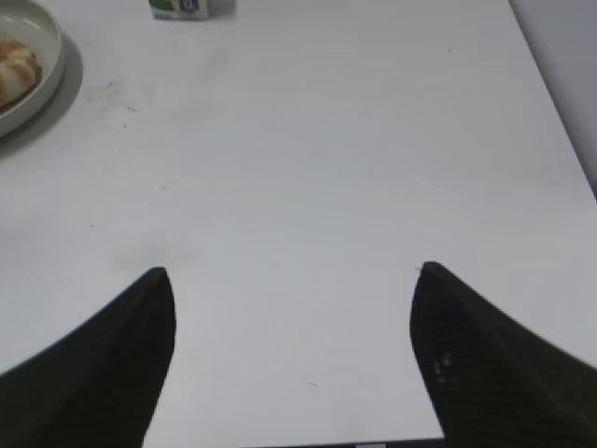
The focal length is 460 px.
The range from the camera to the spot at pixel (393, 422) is 29.6 cm.
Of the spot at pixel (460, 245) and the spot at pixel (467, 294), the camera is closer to the spot at pixel (467, 294).
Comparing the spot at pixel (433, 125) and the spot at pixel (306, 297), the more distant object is the spot at pixel (433, 125).
